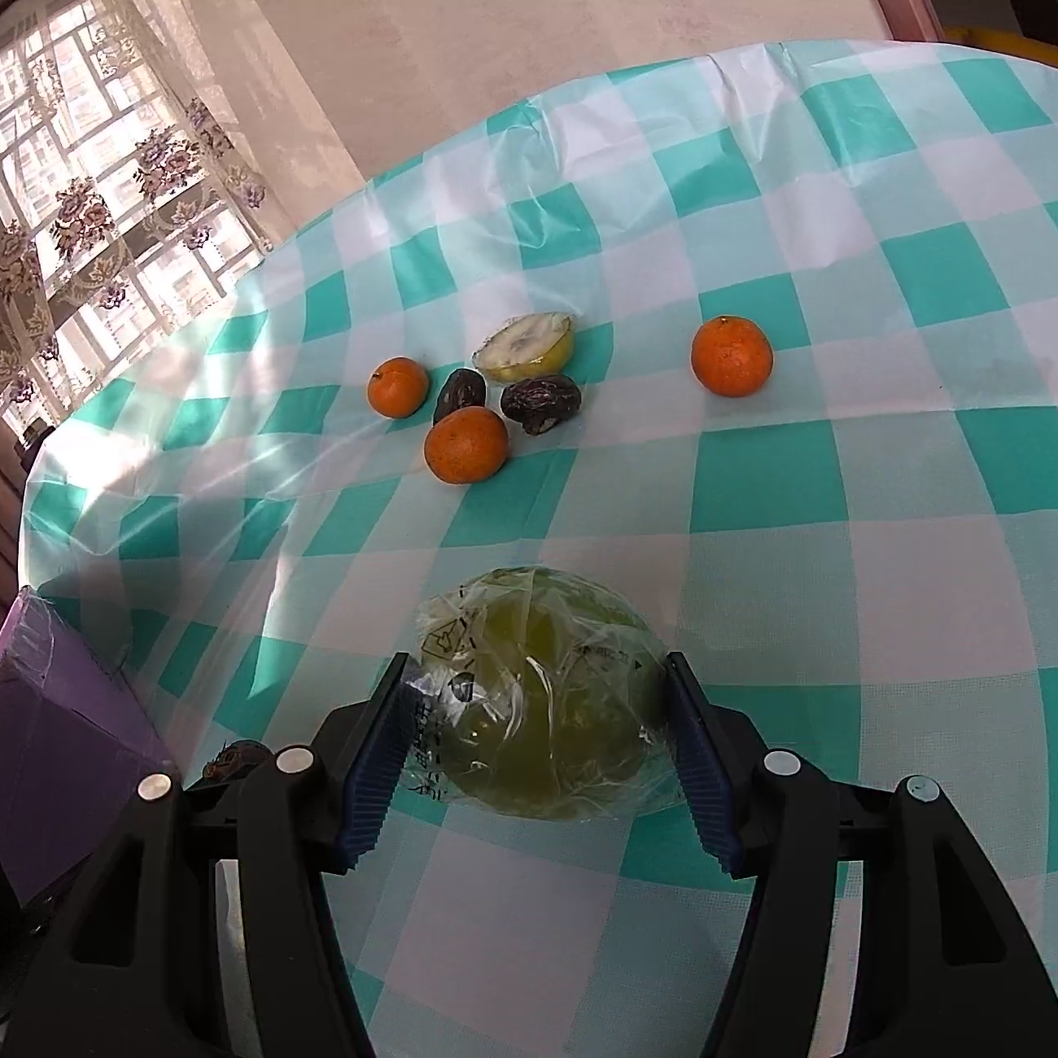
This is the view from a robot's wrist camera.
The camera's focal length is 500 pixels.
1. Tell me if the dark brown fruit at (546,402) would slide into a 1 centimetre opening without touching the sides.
No
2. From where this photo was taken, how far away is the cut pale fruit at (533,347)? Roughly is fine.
About 27 centimetres
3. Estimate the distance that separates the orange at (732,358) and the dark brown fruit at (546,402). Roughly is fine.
About 9 centimetres
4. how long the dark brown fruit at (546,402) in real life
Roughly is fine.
About 4 centimetres
